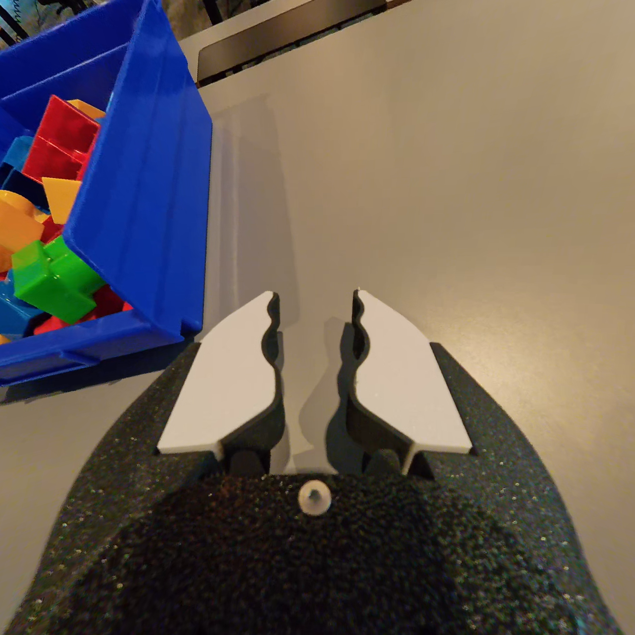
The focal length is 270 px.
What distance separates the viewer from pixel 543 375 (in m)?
0.133

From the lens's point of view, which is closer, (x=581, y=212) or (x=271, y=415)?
(x=271, y=415)

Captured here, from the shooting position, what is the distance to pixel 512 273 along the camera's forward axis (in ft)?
0.517

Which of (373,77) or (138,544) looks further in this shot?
(373,77)

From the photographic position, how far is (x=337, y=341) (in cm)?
16.7

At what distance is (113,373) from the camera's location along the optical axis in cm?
19.8

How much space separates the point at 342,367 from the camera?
6.28 inches

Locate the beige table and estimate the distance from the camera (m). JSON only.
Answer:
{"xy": [446, 206], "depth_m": 0.187}

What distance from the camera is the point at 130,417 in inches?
2.68

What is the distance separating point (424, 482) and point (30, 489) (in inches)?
10.09

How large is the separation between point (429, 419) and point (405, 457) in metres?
0.012

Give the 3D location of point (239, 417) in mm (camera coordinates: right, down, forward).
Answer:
(-20, 26, 68)

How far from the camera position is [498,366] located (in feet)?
0.459

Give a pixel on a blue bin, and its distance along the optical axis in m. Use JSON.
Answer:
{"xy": [148, 206], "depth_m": 0.154}

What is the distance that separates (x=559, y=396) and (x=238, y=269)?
0.691 ft

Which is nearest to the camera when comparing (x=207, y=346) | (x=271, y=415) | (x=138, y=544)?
(x=138, y=544)

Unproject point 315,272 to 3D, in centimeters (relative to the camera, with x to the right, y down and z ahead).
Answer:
(-0.1, -3.3, 19.2)

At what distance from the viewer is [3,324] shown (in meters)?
0.186

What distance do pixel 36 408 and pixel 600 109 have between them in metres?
0.466
